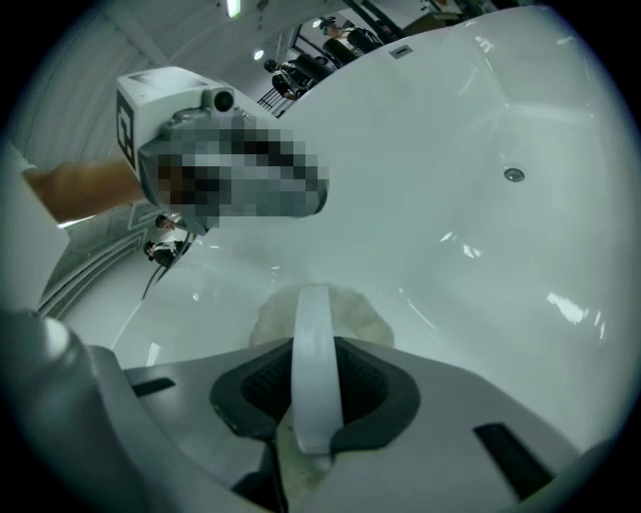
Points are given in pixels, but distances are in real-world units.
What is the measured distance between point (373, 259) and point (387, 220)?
0.092 m

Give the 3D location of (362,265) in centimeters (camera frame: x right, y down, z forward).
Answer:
(9.0, 0.7, 32.5)

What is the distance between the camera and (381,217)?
315 millimetres

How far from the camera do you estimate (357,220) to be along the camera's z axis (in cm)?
31.2

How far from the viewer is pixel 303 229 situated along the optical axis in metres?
0.306

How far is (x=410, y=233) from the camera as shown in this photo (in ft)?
1.063

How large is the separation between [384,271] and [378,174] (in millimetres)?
213

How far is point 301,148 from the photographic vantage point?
0.256 m

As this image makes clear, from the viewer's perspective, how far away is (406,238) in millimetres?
324

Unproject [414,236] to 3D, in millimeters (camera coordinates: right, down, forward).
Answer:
(222, -59, 324)

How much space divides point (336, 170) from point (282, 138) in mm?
124

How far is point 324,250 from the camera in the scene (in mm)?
318

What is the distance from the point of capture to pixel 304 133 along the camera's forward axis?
24.3cm

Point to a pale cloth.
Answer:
(351,313)
